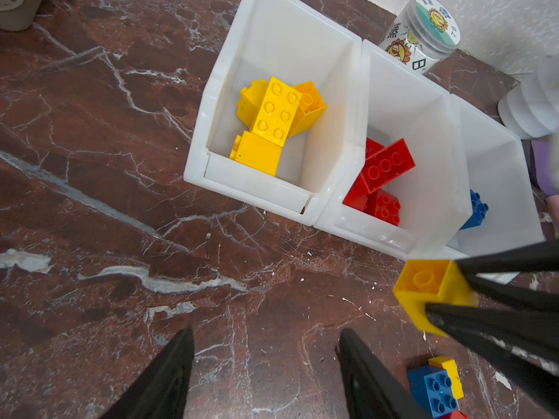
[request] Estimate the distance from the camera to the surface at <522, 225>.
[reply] 0.278 metres
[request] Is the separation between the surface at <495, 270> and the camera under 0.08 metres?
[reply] no
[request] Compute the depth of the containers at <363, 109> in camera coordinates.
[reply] 0.214 metres
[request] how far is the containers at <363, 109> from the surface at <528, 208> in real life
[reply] 0.227 metres
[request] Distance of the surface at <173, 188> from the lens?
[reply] 0.205 metres
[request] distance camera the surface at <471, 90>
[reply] 0.484 metres
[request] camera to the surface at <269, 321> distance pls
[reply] 0.207 metres
